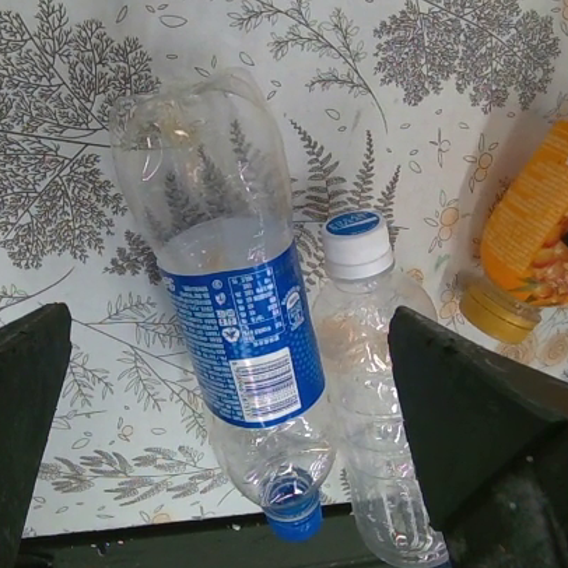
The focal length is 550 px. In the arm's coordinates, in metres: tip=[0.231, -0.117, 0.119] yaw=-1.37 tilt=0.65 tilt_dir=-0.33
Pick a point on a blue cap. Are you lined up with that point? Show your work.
Blue cap: pixel (294, 522)
Spot straight below the gripper: (161, 241)
Offset right in the image ≈ 0.063 m
Offset up in the image ≈ -0.154 m
Image right, in the arm's axes = (cos(yaw), sin(yaw)) = (cos(-1.37), sin(-1.37)) = (0.199, -0.980)
Image up, in the arm's axes = (-sin(yaw), cos(yaw)) = (0.980, 0.199)
Move = offset right × image right + offset up × image up = 0.063 × (0.199, -0.980) + (-0.154) × (0.980, 0.199) = (-0.138, -0.092) m
Target = tip + move = (0.231, -0.117) + (-0.138, -0.092) = (0.093, -0.209) m
Distance to move = √((-0.138)² + (-0.092)²) = 0.166 m
Lined up (within 0.02 m)? 0.166 ≥ 0.02, so no
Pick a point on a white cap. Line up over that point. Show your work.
White cap: pixel (358, 251)
Spot straight below the gripper: (161, 241)
Offset right in the image ≈ 0.087 m
Offset up in the image ≈ -0.010 m
Image right, in the arm's axes = (cos(yaw), sin(yaw)) = (cos(-1.37), sin(-1.37)) = (0.199, -0.980)
Image up, in the arm's axes = (-sin(yaw), cos(yaw)) = (0.980, 0.199)
Move = offset right × image right + offset up × image up = 0.087 × (0.199, -0.980) + (-0.010) × (0.980, 0.199) = (0.008, -0.087) m
Target = tip + move = (0.231, -0.117) + (0.008, -0.087) = (0.239, -0.204) m
Distance to move = √(0.008² + (-0.087)²) = 0.087 m
Lined up before moving (within 0.02 m)? 0.087 ≥ 0.02, so no
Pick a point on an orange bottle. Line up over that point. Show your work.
Orange bottle: pixel (565, 206)
Spot straight below the gripper: (161, 241)
Offset right in the image ≈ 0.191 m
Offset up in the image ≈ 0.005 m
Image right, in the arm's axes = (cos(yaw), sin(yaw)) = (cos(-1.37), sin(-1.37)) = (0.199, -0.980)
Image up, in the arm's axes = (-sin(yaw), cos(yaw)) = (0.980, 0.199)
Move = offset right × image right + offset up × image up = 0.191 × (0.199, -0.980) + 0.005 × (0.980, 0.199) = (0.043, -0.186) m
Target = tip + move = (0.231, -0.117) + (0.043, -0.186) = (0.274, -0.303) m
Distance to move = √(0.043² + (-0.186)²) = 0.191 m
Lined up before moving (within 0.02 m)? 0.191 ≥ 0.02, so no
